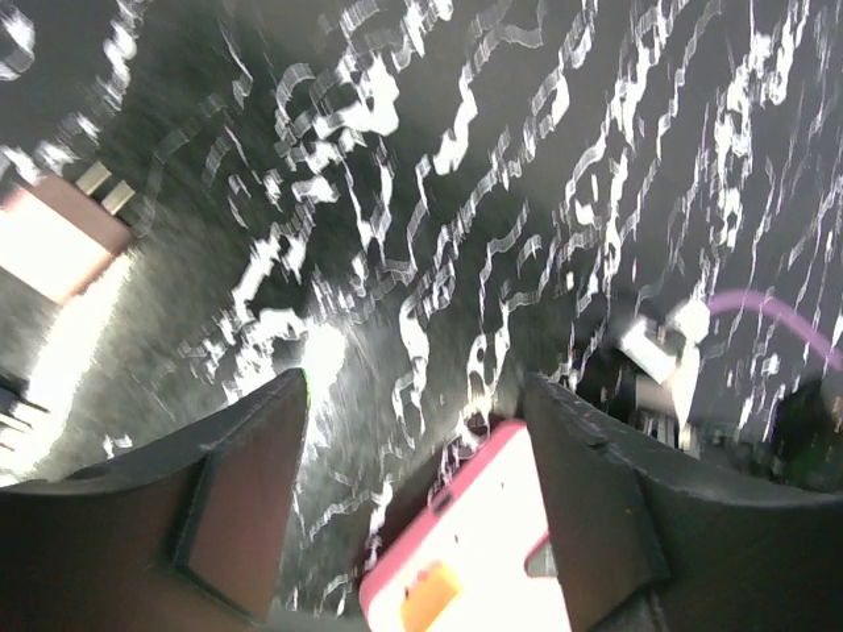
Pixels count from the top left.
the plug at pixel column 62, row 236 left-right relation to gripper = left
the plug at pixel column 62, row 236 forward distance from tips along the gripper's axis = 8.3 cm
